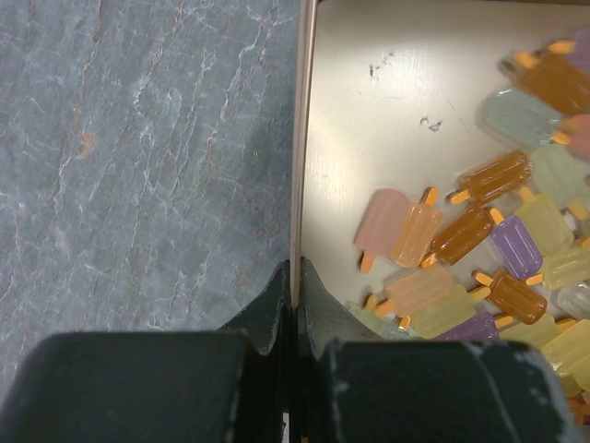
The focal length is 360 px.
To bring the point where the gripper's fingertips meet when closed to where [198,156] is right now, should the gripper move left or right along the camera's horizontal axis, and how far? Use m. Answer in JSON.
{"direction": "left", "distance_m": 0.063}

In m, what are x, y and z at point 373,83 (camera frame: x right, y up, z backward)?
(0.033, 0.062, -0.160)

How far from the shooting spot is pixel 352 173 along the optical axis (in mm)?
168

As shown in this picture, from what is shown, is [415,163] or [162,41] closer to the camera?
[415,163]

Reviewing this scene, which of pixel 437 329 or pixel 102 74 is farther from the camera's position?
pixel 102 74

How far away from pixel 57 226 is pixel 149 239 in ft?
0.272

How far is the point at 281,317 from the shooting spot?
9.1 cm

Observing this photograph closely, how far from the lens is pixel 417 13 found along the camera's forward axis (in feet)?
0.503

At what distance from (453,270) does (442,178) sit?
0.045 metres

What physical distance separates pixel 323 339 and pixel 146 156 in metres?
0.209

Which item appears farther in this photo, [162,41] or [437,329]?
[162,41]

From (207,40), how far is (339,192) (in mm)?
131

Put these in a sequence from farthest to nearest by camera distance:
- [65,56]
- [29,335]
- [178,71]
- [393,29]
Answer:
[29,335] → [65,56] → [178,71] → [393,29]

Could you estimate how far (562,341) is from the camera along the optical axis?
0.169 meters

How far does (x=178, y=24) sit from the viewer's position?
0.729 ft

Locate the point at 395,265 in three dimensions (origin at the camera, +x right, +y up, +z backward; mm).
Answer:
(46, -21, -174)

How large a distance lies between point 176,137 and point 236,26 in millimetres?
77

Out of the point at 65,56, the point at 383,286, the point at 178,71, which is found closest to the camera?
the point at 383,286

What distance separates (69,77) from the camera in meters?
0.250

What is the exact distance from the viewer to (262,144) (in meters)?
0.216

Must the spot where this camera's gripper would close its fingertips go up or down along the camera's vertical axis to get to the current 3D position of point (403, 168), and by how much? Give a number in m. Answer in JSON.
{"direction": "up", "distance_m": 0.044}

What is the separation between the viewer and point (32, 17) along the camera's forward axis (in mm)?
253

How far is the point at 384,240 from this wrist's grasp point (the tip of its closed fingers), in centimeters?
4.9

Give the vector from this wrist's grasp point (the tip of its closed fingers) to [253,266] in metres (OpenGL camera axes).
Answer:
(-0.028, -0.009, -0.078)

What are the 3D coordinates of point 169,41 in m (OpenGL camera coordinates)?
(-0.083, 0.114, -0.225)

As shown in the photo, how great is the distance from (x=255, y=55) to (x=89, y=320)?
226 mm

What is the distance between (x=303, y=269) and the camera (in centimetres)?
13.0
